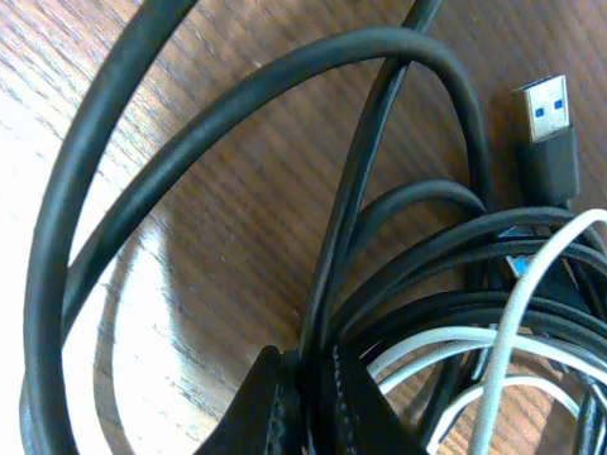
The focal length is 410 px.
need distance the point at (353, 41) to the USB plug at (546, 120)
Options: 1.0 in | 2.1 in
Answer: 2.1 in
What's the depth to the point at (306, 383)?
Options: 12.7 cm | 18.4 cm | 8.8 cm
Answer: 8.8 cm
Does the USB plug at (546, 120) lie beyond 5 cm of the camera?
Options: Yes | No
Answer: Yes
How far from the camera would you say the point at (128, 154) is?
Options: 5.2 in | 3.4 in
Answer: 3.4 in
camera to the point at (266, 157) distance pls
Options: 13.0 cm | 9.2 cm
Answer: 9.2 cm
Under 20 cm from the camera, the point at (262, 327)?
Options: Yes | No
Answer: Yes
